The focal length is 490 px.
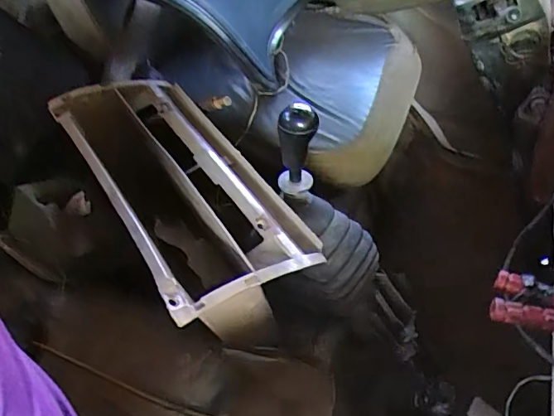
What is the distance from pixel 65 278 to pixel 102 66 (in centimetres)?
34.6

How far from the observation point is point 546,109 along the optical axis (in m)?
0.712

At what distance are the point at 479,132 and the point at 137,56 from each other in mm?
924

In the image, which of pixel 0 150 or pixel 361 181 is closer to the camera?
pixel 0 150

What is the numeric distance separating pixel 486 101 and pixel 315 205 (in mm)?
725

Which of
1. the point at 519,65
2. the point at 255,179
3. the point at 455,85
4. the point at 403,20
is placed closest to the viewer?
the point at 255,179

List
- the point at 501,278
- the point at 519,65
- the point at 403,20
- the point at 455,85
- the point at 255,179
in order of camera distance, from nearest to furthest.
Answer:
the point at 501,278
the point at 255,179
the point at 519,65
the point at 403,20
the point at 455,85

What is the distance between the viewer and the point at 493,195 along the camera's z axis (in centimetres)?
115.8

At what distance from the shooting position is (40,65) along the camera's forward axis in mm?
701

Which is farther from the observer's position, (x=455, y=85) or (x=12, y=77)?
(x=455, y=85)

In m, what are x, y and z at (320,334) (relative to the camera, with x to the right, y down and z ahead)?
(0.062, 0.178, 0.690)

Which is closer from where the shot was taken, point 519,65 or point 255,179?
point 255,179

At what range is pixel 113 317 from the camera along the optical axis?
0.577 m

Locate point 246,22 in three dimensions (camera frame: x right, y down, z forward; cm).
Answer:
(-5.6, -33.6, 88.8)

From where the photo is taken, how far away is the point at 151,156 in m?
0.749

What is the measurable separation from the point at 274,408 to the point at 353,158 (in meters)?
0.350

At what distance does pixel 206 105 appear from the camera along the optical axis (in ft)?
2.245

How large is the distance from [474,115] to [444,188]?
0.668ft

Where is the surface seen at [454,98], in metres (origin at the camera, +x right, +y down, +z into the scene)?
(0.422, -0.261, 1.165)

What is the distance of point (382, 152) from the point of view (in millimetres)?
751

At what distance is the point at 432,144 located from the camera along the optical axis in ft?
3.979

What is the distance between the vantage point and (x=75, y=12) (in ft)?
2.321

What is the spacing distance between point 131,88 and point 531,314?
568 mm
